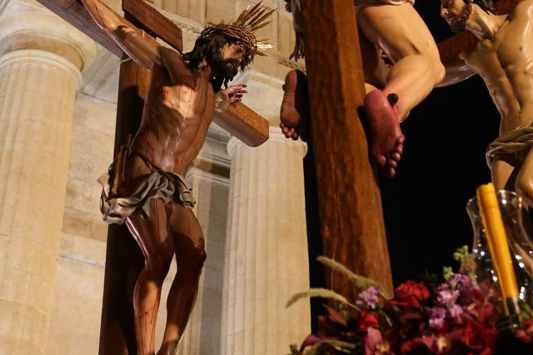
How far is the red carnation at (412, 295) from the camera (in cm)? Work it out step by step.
Opposite edges: (394, 294), (430, 294)
Real span ≈ 9.3 cm
Apparent span = 430 − 394 = 36 px
Focal length ≈ 900 px
Distance = focal length × real span / apparent span = 900 × 9.3 / 36 = 232.5 cm
